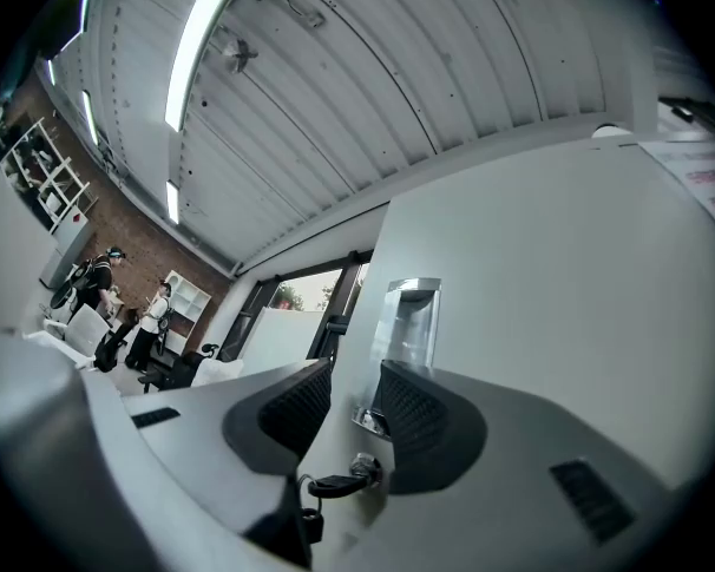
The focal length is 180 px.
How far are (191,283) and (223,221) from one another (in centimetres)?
192.0

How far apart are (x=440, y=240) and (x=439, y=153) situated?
4.024 feet

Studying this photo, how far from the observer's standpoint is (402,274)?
6.81 inches

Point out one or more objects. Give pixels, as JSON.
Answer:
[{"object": "key", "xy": [340, 485]}, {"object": "chrome recessed handle", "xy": [405, 322]}]

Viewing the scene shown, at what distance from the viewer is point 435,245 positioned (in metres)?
0.17

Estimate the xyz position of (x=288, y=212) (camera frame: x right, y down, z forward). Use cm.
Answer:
(-80.4, -84.7, 190.1)

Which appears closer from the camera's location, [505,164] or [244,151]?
[505,164]

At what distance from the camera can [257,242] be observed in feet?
8.80

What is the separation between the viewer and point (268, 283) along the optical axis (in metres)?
3.03

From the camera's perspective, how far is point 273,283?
277.2 cm

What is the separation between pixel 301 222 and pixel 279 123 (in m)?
1.10

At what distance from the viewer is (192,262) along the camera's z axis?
3.21m

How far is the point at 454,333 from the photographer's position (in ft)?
0.38

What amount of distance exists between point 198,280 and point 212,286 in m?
0.36

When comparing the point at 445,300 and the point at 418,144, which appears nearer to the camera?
the point at 445,300

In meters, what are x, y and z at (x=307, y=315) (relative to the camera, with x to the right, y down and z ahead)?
(-0.494, 0.295, 1.726)

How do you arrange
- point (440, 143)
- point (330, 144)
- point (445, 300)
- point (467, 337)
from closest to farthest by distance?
1. point (467, 337)
2. point (445, 300)
3. point (440, 143)
4. point (330, 144)

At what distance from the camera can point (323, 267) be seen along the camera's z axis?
2020 mm
